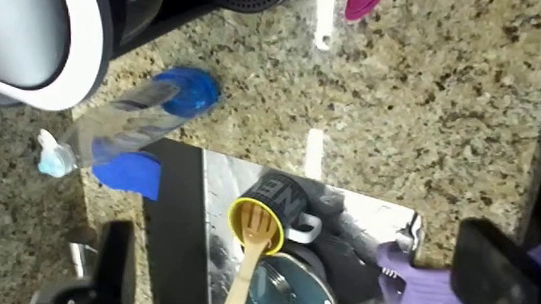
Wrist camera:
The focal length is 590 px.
Operator: Which object lies further away from the lens, the soap bottle @ [145, 112] or the sink @ [225, 177]?
Robot: sink
Operator: What distance is the spot at pixel [139, 283] from the camera at? Give it in inches. Just the number.
Robot: 37.3
Operator: What's the depth to the spot at pixel [312, 8]? Give it in inches. Just the number.
Robot: 24.1
Operator: How far off is the spot at pixel [447, 154] from whoever took this picture? Give it in inches. Just the number.
Robot: 23.7
Operator: Any idea how far the sink @ [225, 177] is from the soap bottle @ [145, 112]? Give it in inches. Just the number.
Robot: 13.6
Operator: How far away does the spot at pixel [520, 139] sit from the point where this was shot? Give it in inches. Just the number.
Robot: 22.2
Operator: So how much further back is the spot at pixel [80, 72] than the spot at pixel [69, 303], then? Give it in inches. Just the number.
Robot: 11.8
